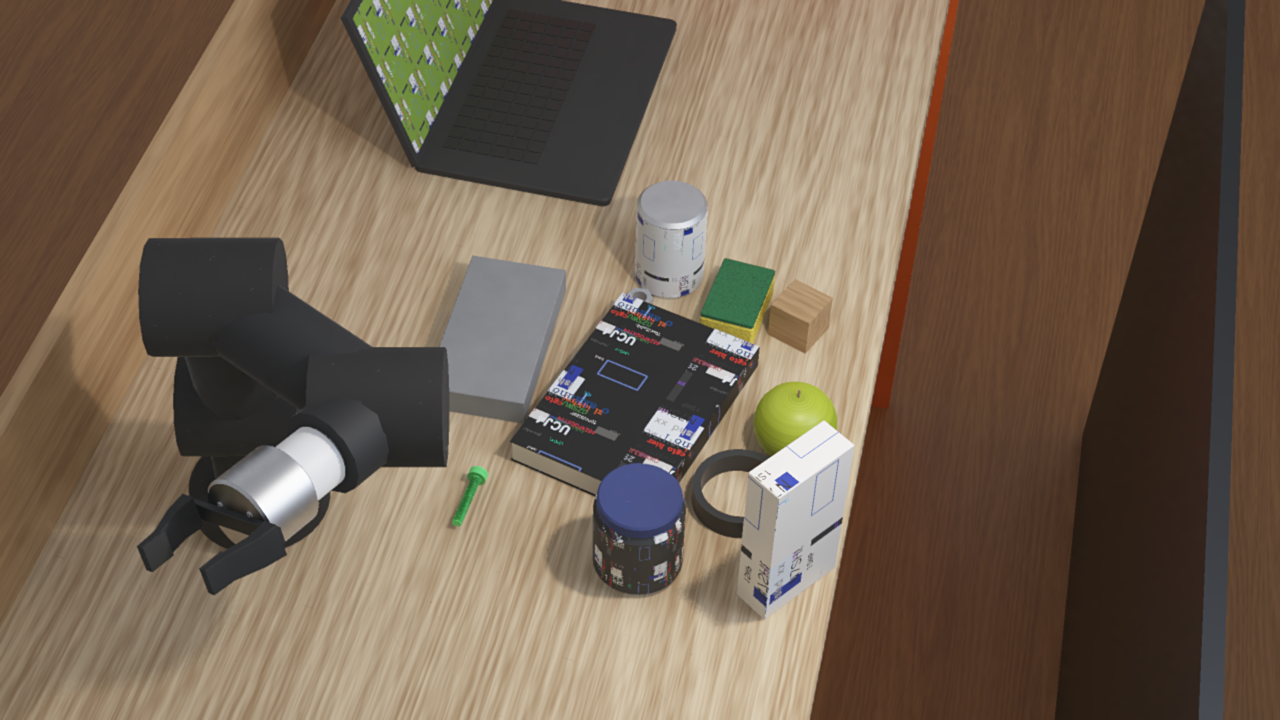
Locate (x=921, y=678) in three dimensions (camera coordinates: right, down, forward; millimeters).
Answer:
(407, 461, 2911)

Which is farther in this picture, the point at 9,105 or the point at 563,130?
the point at 9,105

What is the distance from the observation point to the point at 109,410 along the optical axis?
201.2 centimetres

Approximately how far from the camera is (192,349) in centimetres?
168.4

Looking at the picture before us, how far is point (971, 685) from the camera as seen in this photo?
9.530 feet

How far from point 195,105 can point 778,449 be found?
706 millimetres

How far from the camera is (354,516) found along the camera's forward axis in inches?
76.66

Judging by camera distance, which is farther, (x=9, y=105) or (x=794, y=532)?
(x=9, y=105)

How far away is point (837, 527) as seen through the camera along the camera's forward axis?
186.6cm

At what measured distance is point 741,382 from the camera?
2057mm

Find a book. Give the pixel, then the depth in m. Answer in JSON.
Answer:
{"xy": [635, 397], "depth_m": 2.021}

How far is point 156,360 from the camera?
2.079 m

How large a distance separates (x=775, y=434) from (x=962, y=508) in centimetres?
123.5

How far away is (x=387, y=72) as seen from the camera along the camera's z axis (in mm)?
2216

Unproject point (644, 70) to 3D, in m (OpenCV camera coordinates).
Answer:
(0.005, -0.345, 2.395)

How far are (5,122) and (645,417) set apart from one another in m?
2.107

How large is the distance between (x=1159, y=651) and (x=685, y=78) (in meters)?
0.882

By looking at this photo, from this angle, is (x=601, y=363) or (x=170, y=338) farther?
(x=601, y=363)

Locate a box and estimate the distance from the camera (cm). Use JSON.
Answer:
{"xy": [793, 518], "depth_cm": 178.7}
